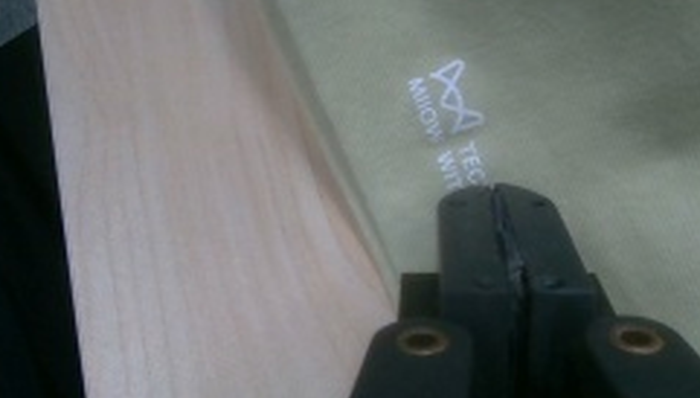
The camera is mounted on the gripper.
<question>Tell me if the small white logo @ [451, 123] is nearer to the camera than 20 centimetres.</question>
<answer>Yep.</answer>
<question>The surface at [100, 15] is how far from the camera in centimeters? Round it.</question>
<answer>Around 15 centimetres.</answer>
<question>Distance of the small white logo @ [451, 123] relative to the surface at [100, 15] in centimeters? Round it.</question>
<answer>Around 9 centimetres.</answer>
